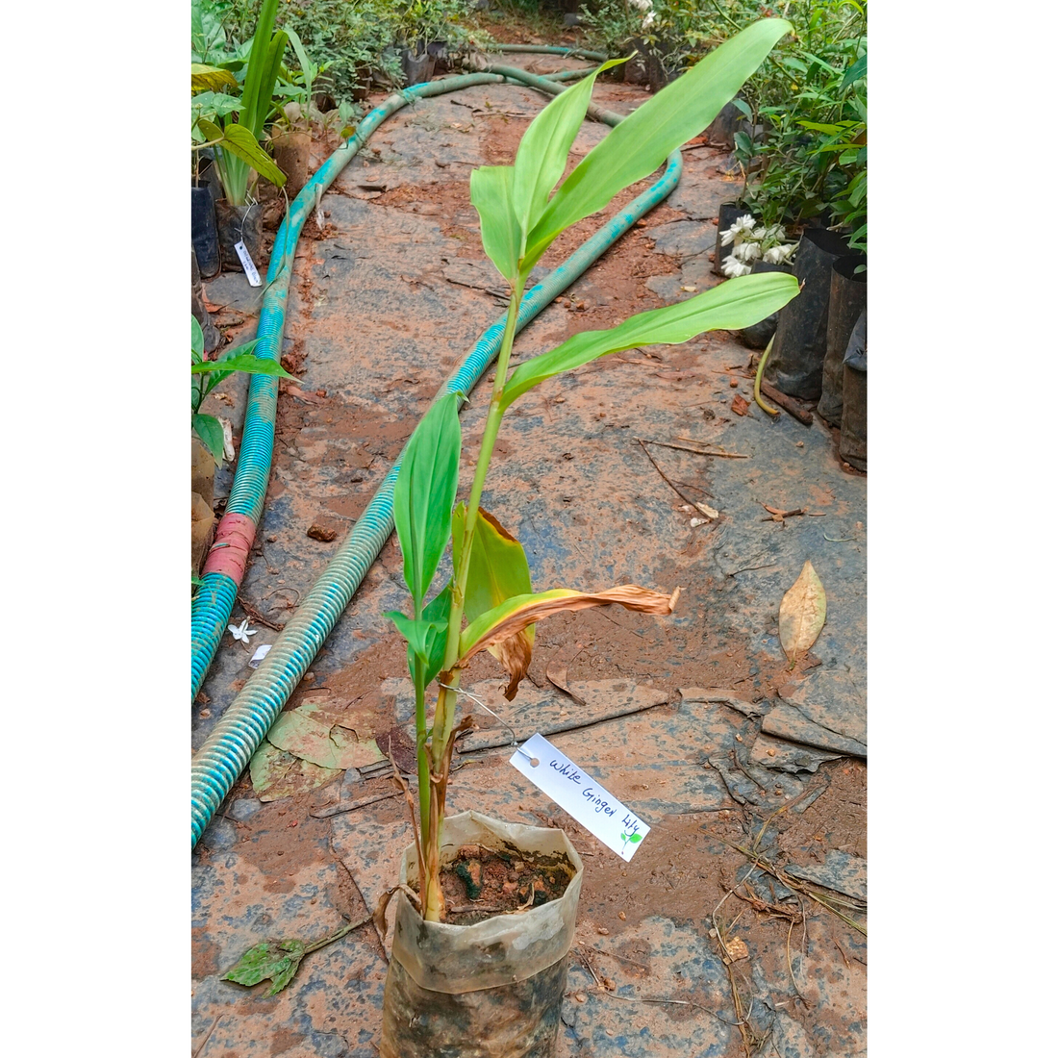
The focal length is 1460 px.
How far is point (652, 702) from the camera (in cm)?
123.9
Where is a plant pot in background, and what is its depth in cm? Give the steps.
Pixel: (806, 318)
Endpoints: (792, 394), (823, 228)
Apparent span = sqrt((823 - 792)^2 + (394 - 228)^2) = 169 px
True span: about 18.9 cm
Distance from the camera = focal length * true span / apparent span = 1460 * 18.9 / 169 = 163.3 cm
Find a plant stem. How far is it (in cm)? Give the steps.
Pixel: (453, 623)
Endpoints: (426, 919), (521, 279)
Apparent span = sqrt((521 - 426)^2 + (919 - 279)^2) = 647 px
True span: about 35.9 cm
Distance from the camera = focal length * true span / apparent span = 1460 * 35.9 / 647 = 81.0 cm
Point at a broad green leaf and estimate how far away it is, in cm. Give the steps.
Pixel: (662, 327)
Endpoints: (507, 380), (796, 283)
Apparent span = sqrt((796 - 507)^2 + (380 - 283)^2) = 305 px
True span: about 15.8 cm
Distance from the camera = focal length * true span / apparent span = 1460 * 15.8 / 305 = 75.6 cm
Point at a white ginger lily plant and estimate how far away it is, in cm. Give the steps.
Pixel: (438, 438)
Endpoints: (425, 914), (768, 19)
Apparent span = sqrt((768 - 425)^2 + (914 - 19)^2) = 958 px
True span: about 51.7 cm
Distance from the camera = focal length * true span / apparent span = 1460 * 51.7 / 958 = 78.8 cm
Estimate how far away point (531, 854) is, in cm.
89.7
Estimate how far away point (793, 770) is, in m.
1.162
